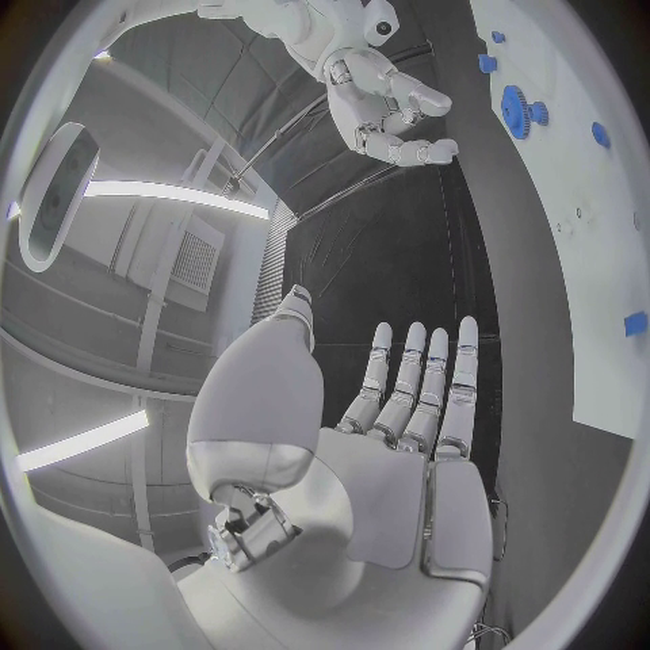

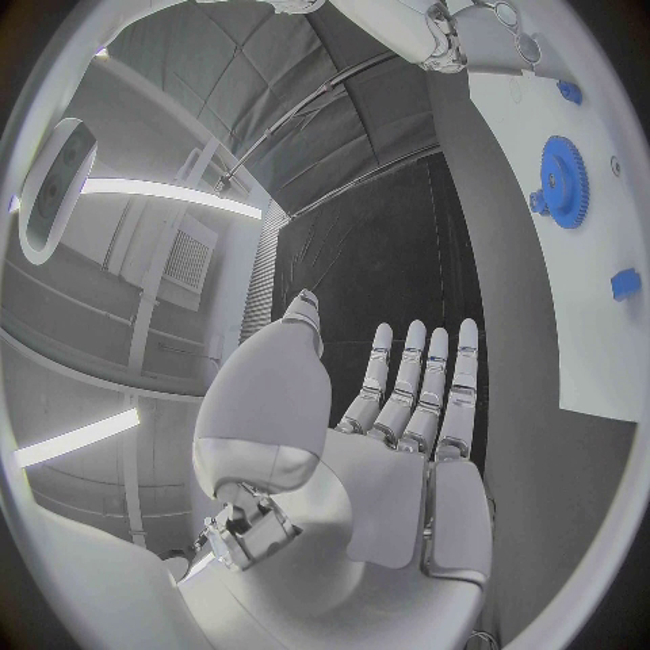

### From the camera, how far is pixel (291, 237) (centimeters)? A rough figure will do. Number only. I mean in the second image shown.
139

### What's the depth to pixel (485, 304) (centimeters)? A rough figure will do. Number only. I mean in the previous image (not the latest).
54

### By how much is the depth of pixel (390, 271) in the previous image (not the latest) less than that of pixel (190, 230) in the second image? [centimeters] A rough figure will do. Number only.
101

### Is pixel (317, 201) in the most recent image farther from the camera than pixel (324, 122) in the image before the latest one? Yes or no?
Yes.

